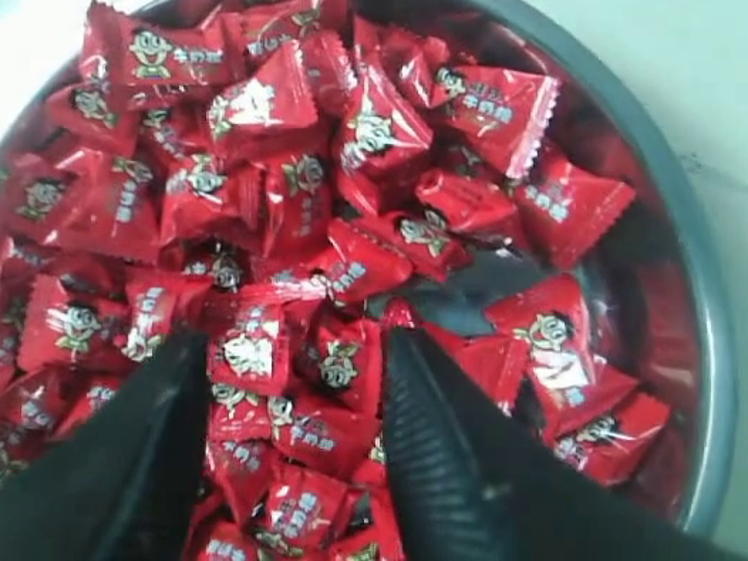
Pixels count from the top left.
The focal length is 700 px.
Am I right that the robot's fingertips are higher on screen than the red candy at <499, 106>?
No.
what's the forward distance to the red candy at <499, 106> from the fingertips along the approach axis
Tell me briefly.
It's 97 mm.
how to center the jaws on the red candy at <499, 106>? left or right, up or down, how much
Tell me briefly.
Shift 59 mm right and 23 mm up.
